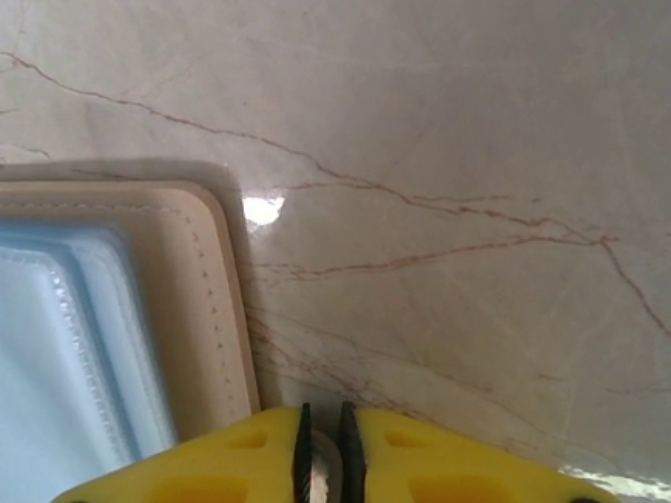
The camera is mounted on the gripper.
Should the end effector go left or right so it's aligned with the wallet seen at (215, 300)?
[A] left [B] right
[A] left

you need to point at the wallet seen at (215, 300) - up or down in your camera picture?
[A] down [B] up
[B] up

